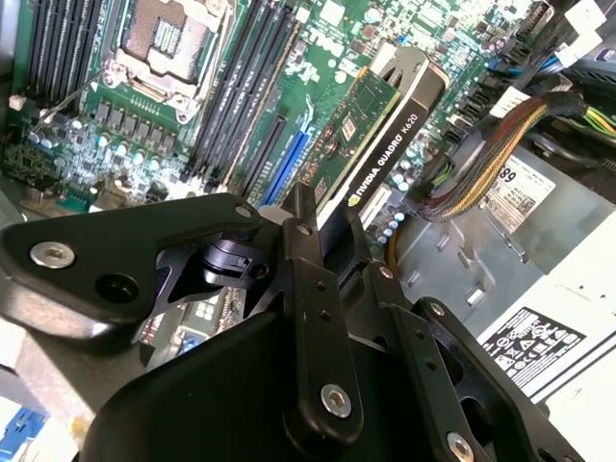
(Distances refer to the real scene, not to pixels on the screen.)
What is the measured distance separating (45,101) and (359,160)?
270mm

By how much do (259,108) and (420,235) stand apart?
0.539 ft

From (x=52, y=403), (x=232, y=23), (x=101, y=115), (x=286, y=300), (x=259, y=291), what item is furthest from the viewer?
(x=101, y=115)

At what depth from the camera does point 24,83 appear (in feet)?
0.91

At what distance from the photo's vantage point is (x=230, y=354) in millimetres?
70

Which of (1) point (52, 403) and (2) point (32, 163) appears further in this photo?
(2) point (32, 163)

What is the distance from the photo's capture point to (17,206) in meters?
0.29

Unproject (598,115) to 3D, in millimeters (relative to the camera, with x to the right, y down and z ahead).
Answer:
(179, -70, 231)

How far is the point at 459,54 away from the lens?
27.3 cm

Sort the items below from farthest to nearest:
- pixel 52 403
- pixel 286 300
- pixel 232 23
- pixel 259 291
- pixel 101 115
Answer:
pixel 101 115
pixel 232 23
pixel 259 291
pixel 286 300
pixel 52 403

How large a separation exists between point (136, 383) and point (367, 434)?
4.0 cm

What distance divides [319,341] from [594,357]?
0.766ft

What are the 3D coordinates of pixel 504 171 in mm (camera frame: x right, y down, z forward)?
(135, -40, 257)

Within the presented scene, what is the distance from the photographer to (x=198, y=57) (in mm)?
268

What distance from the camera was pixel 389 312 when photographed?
98 mm

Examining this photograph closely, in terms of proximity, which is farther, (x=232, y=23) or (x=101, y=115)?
(x=101, y=115)

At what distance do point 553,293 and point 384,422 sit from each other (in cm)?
17.6

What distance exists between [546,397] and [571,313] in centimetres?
7.2

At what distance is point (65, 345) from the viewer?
6.2 centimetres

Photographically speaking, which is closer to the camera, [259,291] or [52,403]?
[52,403]

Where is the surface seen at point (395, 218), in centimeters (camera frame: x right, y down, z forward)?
(7.6, -1.0, 33.0)

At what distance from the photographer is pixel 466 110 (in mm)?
287

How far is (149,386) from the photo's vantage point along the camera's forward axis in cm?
5.8
